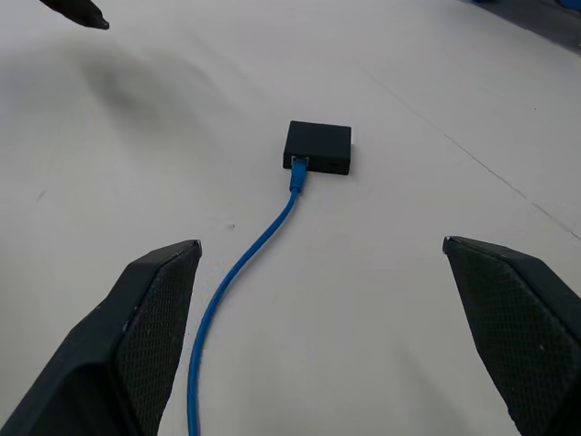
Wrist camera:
- How far does the camera sit from point [131, 421]?
- about 6.1 centimeters
- Please tell me the depth of point [486, 363] as seen from the camera.
- about 8.1 centimeters
- I want to know how far point [475, 329] is from the camera.
- about 8.7 centimeters
- what is distance of point [491, 266] to the camera
- about 8.0 centimeters
- Which is closest to the camera between point [225, 234] and point [475, 273]?
- point [475, 273]
